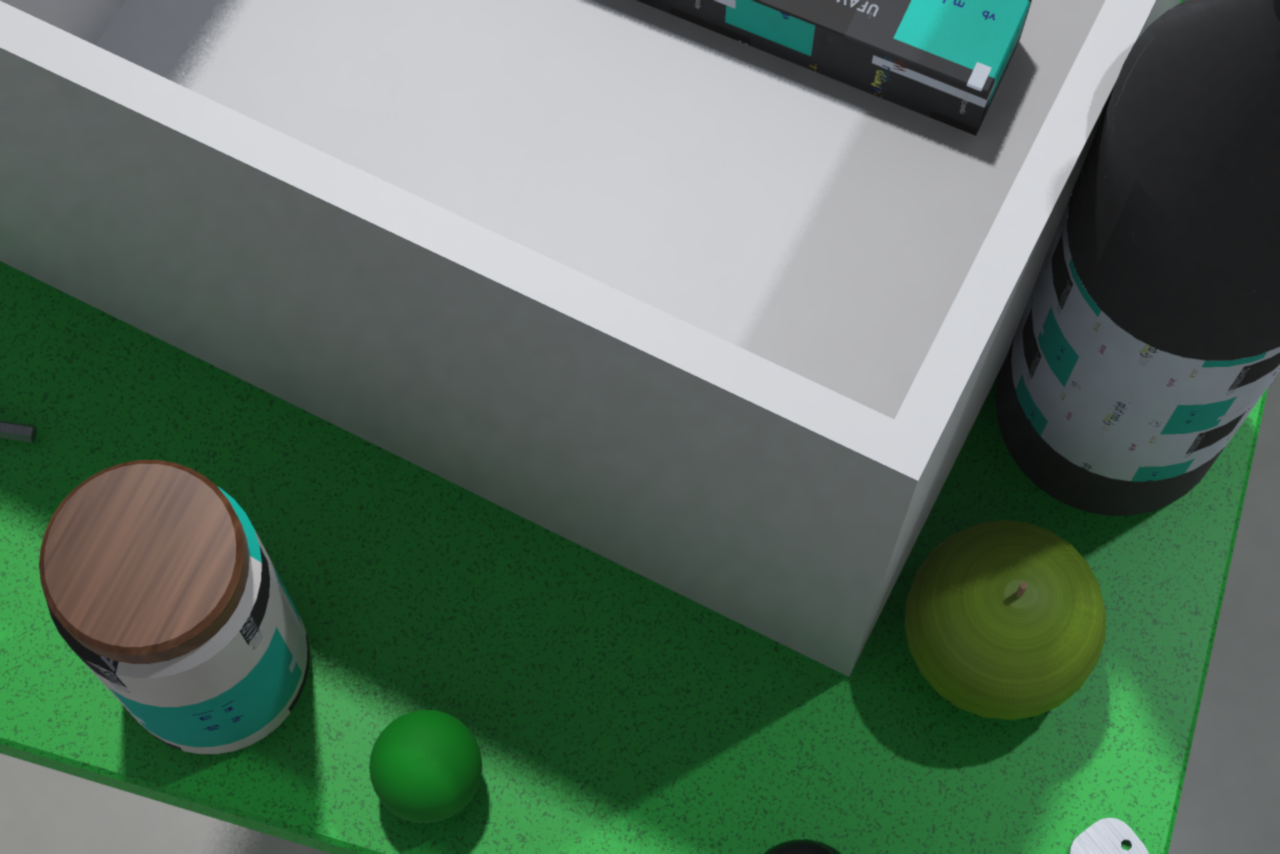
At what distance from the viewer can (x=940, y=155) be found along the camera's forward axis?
0.901 meters

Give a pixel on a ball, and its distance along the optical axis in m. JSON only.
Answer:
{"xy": [425, 766], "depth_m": 0.777}

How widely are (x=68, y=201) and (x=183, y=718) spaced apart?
0.182 meters

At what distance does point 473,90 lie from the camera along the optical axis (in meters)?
0.911

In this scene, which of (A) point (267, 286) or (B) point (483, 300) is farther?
(A) point (267, 286)

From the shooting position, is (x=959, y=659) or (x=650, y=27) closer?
(x=959, y=659)

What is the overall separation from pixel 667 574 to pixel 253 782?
0.551ft

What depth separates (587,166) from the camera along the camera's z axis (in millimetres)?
899

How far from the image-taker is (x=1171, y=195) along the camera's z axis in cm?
63.4

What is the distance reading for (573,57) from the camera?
0.916 metres

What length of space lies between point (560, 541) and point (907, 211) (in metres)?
0.192

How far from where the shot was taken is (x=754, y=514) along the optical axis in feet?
2.350

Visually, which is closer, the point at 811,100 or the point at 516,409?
the point at 516,409

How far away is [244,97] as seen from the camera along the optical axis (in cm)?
91.0

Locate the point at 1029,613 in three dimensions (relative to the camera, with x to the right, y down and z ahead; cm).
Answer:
(13.3, 6.4, 77.0)

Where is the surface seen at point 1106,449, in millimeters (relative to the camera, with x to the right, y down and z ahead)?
(164, 8, 791)

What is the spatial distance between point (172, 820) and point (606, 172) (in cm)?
79.0

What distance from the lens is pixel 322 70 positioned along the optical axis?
2.999 feet
